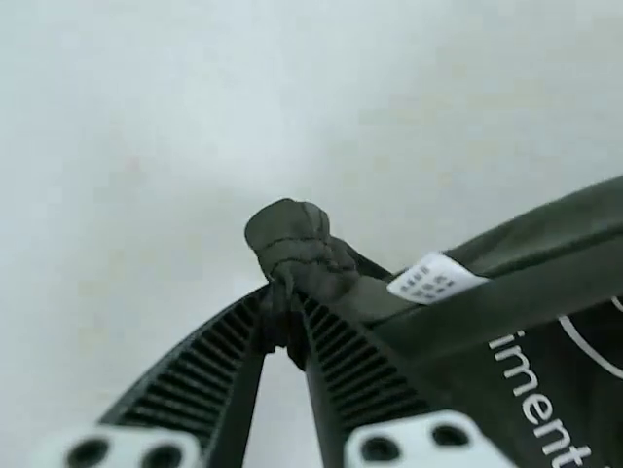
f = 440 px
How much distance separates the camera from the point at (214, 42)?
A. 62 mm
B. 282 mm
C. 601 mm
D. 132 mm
B. 282 mm
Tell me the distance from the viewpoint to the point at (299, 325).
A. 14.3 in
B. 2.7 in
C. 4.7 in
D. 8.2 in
C. 4.7 in
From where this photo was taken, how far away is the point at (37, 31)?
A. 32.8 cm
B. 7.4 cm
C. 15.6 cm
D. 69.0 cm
A. 32.8 cm
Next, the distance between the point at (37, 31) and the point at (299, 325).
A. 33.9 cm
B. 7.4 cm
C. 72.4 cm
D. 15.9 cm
A. 33.9 cm
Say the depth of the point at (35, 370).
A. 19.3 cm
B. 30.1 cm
B. 30.1 cm
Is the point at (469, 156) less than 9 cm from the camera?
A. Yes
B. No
B. No
